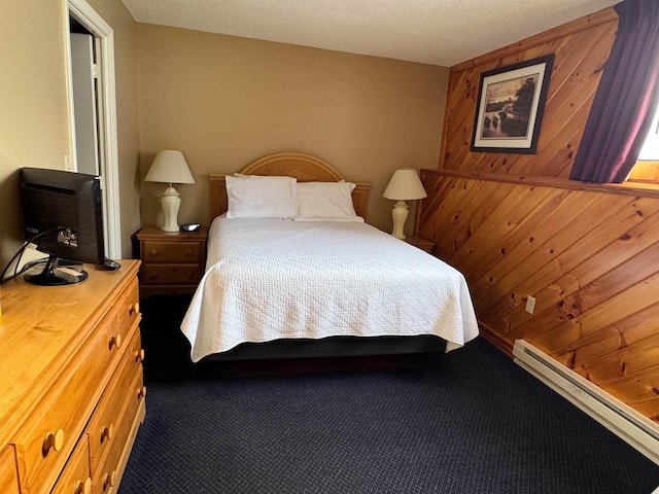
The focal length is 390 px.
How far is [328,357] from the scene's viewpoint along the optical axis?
2277 mm

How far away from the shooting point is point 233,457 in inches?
65.4

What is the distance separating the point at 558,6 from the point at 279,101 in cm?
224

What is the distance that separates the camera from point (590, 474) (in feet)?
5.60

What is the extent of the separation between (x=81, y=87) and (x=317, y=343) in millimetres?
2185

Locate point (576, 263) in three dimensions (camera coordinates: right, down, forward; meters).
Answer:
(1.47, 0.10, 2.33)

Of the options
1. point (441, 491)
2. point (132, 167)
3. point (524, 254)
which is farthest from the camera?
point (132, 167)

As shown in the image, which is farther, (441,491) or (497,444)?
(497,444)

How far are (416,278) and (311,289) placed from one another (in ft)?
1.96

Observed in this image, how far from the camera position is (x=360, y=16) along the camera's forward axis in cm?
275

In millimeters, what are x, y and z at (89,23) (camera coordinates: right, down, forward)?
(-1333, -1242, 2162)

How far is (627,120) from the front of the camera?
2.07 metres

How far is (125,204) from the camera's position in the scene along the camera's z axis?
298 cm

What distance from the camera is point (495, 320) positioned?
2.98 meters

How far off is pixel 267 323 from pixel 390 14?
2.23 m

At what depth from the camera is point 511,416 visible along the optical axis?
2.07m

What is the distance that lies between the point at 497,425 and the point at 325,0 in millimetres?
2696

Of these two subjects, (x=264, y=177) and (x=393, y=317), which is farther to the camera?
(x=264, y=177)

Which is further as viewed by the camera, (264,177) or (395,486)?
(264,177)

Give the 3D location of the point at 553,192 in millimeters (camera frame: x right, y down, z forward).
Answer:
(1433, -346, 2496)

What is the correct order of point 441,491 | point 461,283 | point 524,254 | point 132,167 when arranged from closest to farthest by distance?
1. point 441,491
2. point 461,283
3. point 524,254
4. point 132,167

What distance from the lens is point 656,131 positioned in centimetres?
217

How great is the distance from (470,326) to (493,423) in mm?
544
